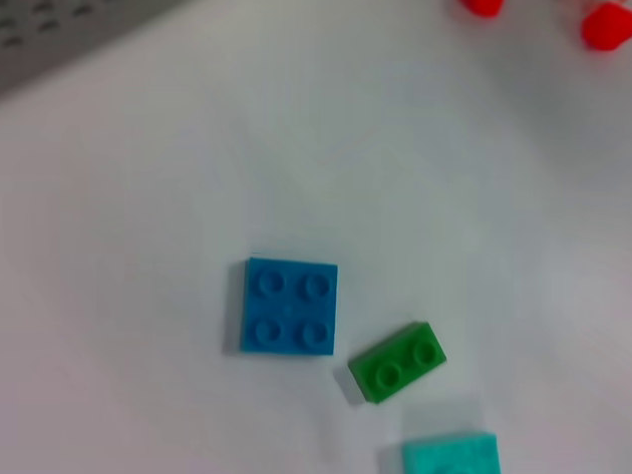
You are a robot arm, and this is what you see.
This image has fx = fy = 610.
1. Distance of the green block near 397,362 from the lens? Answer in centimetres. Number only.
21.2
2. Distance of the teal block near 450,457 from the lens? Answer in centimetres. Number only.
21.7
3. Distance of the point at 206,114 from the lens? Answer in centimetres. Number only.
21.3
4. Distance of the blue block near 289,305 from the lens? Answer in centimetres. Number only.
20.6
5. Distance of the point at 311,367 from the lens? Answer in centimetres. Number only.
21.2
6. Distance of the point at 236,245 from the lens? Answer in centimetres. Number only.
21.0
